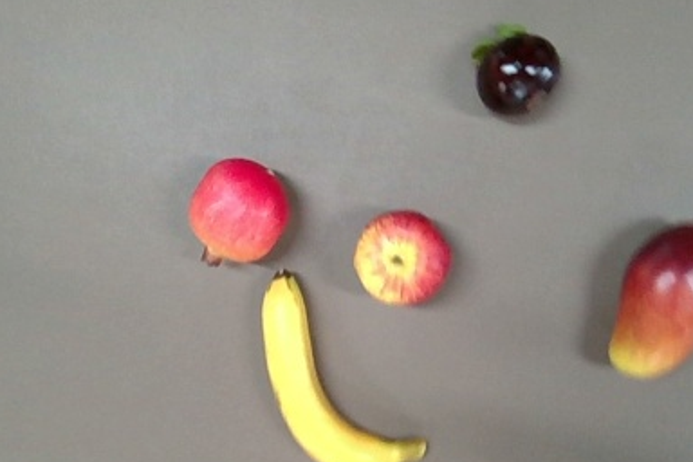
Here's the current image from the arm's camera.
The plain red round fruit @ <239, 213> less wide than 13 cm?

Yes.

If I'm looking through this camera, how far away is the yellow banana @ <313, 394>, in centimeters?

57.2

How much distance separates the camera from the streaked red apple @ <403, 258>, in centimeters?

51.5

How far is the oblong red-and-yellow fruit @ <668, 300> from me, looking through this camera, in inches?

19.8

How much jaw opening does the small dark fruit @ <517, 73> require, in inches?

2.4

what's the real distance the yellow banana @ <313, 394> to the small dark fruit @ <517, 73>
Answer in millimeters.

290

